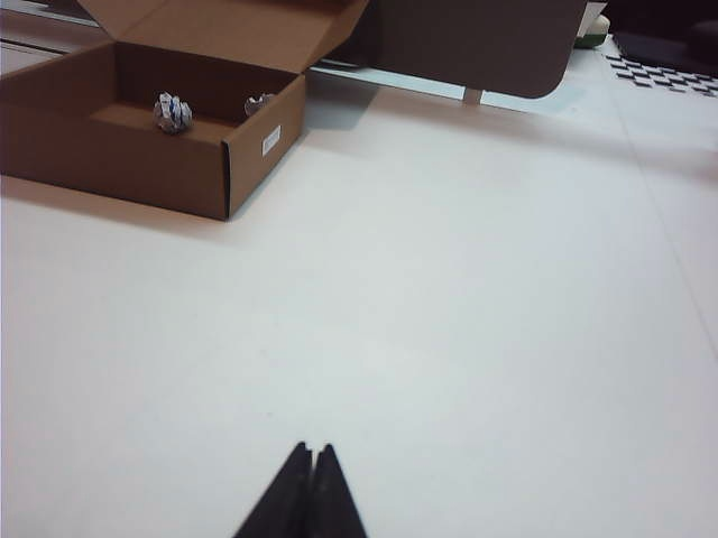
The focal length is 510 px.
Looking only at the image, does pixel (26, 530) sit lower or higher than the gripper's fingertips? lower
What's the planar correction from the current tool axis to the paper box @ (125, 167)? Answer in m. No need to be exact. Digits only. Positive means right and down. (-0.17, 0.05)
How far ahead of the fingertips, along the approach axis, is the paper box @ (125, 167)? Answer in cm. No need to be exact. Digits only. 29
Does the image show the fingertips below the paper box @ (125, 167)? yes
